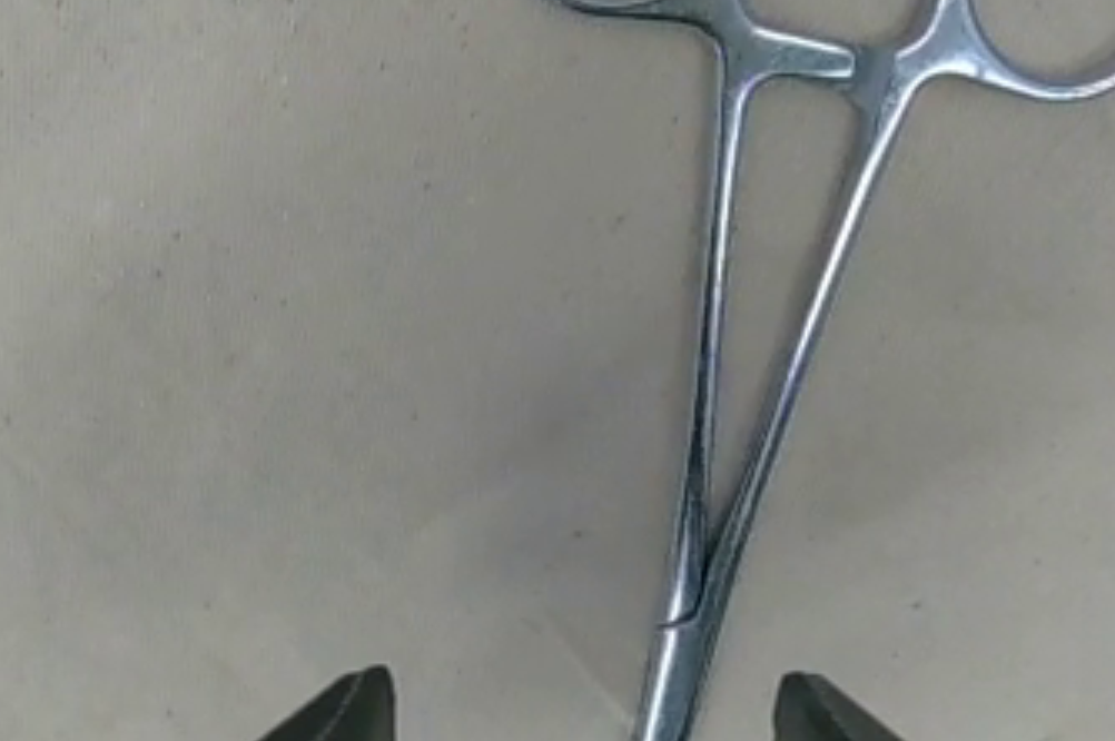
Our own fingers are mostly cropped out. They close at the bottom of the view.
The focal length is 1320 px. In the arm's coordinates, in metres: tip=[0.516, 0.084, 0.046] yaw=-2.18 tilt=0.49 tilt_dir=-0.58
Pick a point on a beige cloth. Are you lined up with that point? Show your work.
Beige cloth: pixel (95, 285)
Spot straight below the gripper: (588, 599)
Error right in the image ≈ -0.059 m
Error up in the image ≈ 0.043 m
Image right, in the arm's axes = (cos(yaw), sin(yaw)) = (cos(-2.18), sin(-2.18)) = (-0.572, -0.820)
Image up, in the arm's axes = (-sin(yaw), cos(yaw)) = (0.820, -0.572)
Move = error right × image right + error up × image up = -0.059 × (-0.572, -0.820) + 0.043 × (0.820, -0.572) = (0.069, 0.024) m
Goal = tip + move = (0.516, 0.084) + (0.069, 0.024) = (0.585, 0.108) m
Length of the move = √(0.069² + 0.024²) = 0.073 m
Lined up (within 0.02 m)? 0.073 ≥ 0.02, so no
